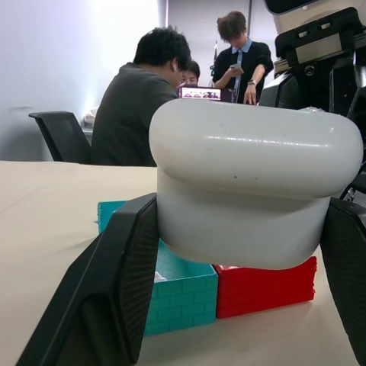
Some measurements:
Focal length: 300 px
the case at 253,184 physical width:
2 inches.
